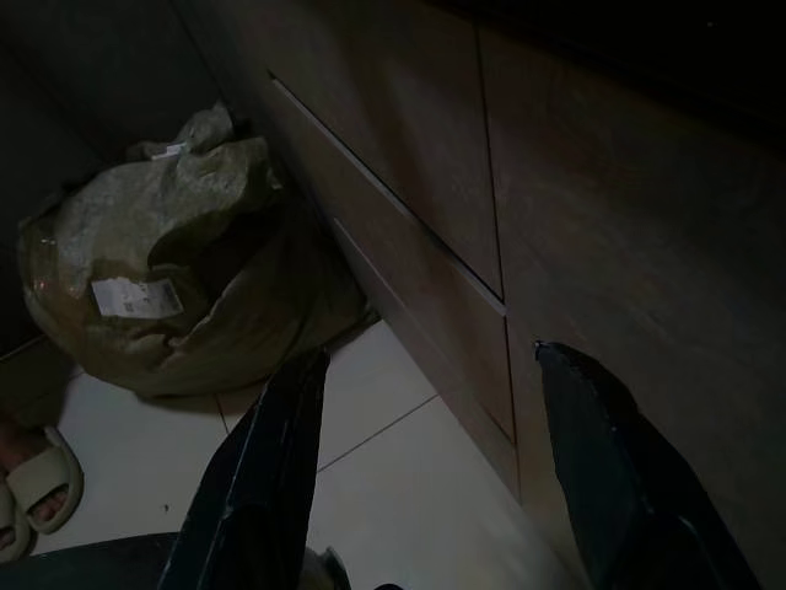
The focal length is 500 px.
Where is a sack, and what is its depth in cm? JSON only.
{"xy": [173, 272], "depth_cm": 76.1}
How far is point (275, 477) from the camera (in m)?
0.073
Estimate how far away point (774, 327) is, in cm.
13.3
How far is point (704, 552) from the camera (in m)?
0.061
